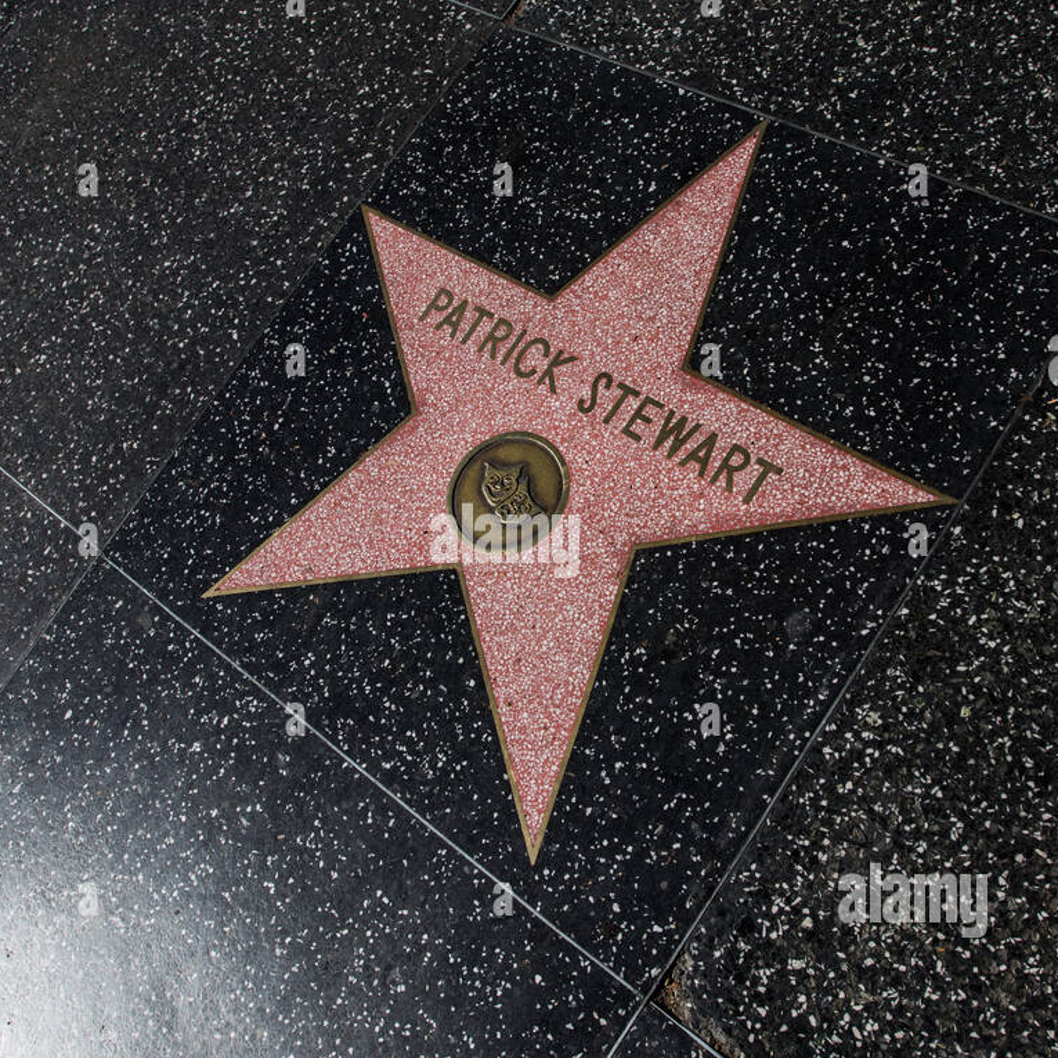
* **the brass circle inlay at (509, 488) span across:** 0.14 m
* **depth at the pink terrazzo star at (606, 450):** 1.38 m
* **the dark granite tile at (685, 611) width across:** 0.87 m
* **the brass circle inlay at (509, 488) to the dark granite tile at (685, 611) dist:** 0.25 m
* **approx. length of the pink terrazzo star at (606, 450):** 0.77 m
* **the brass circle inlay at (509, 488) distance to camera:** 1.41 m
